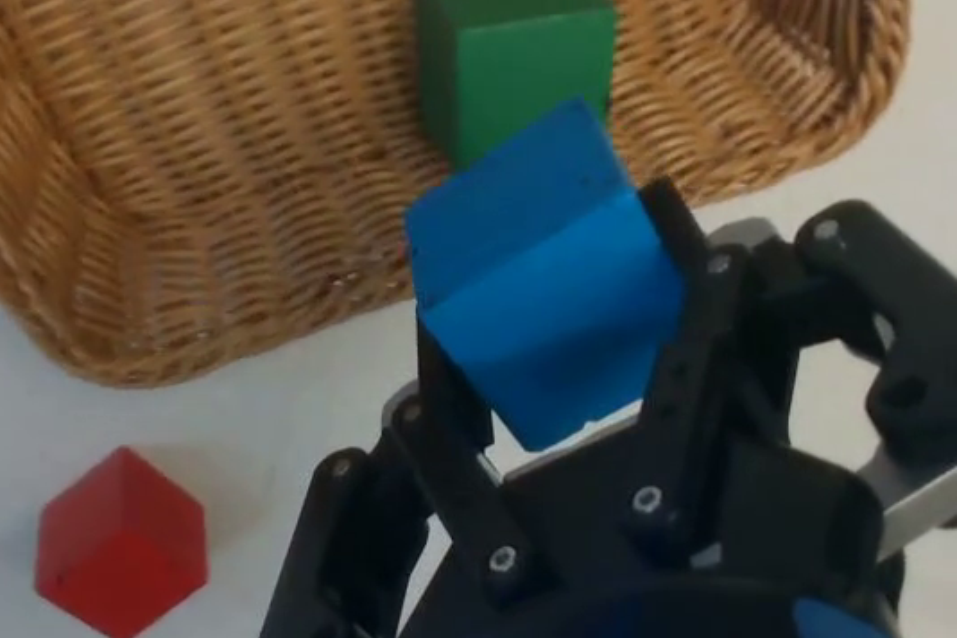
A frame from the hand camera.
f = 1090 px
Prompt: Jaw opening for the red block at x=122, y=545?
A: 20.7cm B: 12.0cm C: 7.0cm
Response: C

Prompt: Estimate how far from the lens the green block at x=509, y=52 is.
A: 31.9cm B: 45.6cm
Response: A

Prompt: What distance is the red block at x=122, y=545 from the camera at?
A: 42.5cm B: 17.9cm C: 27.6cm D: 11.6cm
Response: A

